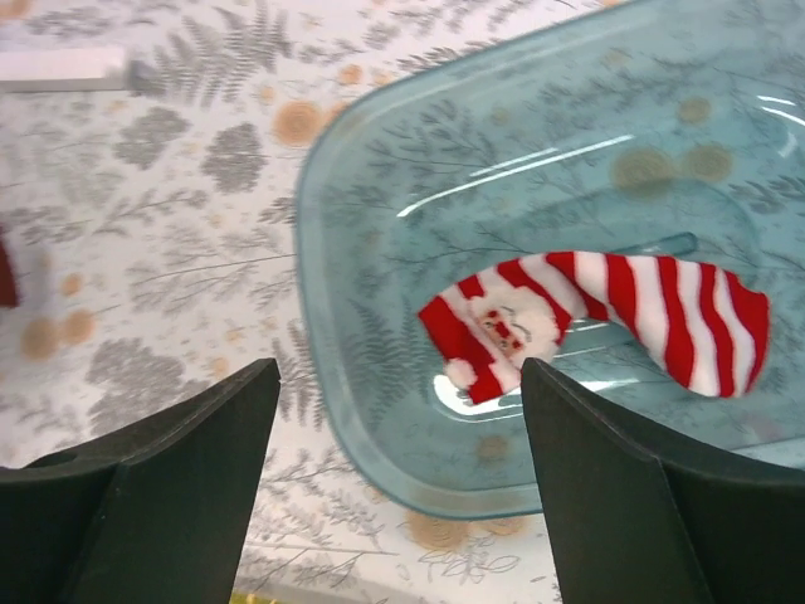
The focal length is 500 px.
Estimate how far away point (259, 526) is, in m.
0.349
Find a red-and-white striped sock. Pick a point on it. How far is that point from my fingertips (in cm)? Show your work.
Where the fingertips would meet: at (398, 371), depth ≈ 14.9 cm
Red-and-white striped sock: at (702, 326), depth ≈ 26.7 cm
Forward = object depth − fingertip depth = 26.7 − 14.9 = 11.8 cm
Right of the fingertips ≈ 16.4 cm
Down from the fingertips ≈ -0.9 cm
Total distance = √(forward² + right² + down²) = √(11.8² + 16.4² + (-0.9)²) = 20.2 cm
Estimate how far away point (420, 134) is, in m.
0.371
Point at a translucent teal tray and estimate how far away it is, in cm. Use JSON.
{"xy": [635, 126], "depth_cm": 33.6}
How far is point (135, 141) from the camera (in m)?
0.432
